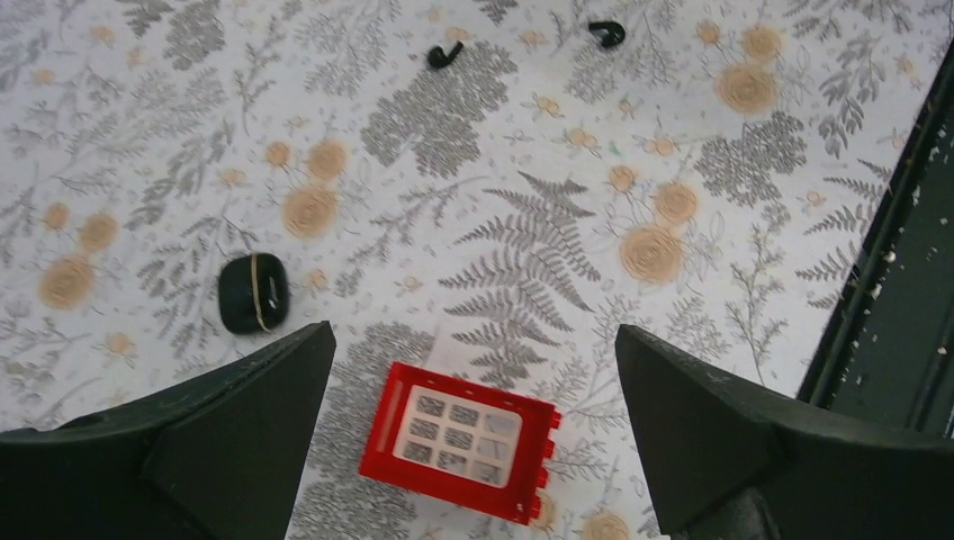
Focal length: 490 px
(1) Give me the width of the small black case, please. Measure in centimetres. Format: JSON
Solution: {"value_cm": 4.3}
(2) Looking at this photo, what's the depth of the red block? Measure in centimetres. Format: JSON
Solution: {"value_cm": 29.2}
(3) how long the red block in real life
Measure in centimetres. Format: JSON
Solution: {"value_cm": 9.7}
